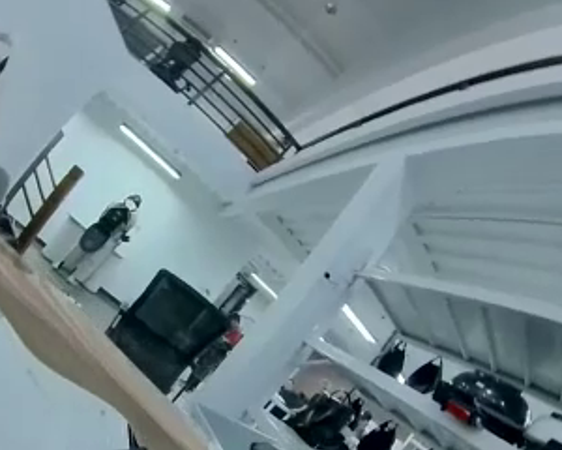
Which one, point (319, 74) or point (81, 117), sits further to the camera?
point (319, 74)

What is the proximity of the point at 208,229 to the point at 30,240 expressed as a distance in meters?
2.827

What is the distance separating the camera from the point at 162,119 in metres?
3.797

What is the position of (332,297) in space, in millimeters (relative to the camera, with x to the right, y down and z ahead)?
(271, 353, 1451)

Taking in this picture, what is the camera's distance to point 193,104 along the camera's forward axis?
12.829 ft

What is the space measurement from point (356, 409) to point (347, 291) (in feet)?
2.235

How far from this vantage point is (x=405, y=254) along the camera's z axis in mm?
2655

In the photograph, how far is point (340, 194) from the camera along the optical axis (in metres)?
2.562

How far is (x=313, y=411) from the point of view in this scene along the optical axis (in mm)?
1352

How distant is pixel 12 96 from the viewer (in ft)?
4.898

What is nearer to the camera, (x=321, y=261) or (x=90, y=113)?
(x=321, y=261)

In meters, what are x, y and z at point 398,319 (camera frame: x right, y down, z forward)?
(0.697, 0.504, 1.607)

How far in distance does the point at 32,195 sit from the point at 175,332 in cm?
286.8

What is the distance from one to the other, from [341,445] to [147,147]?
4.475m

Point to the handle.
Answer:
(60,327)

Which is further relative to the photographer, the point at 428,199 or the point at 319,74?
the point at 319,74

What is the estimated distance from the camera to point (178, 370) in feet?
4.345

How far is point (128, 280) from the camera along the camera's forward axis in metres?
3.899
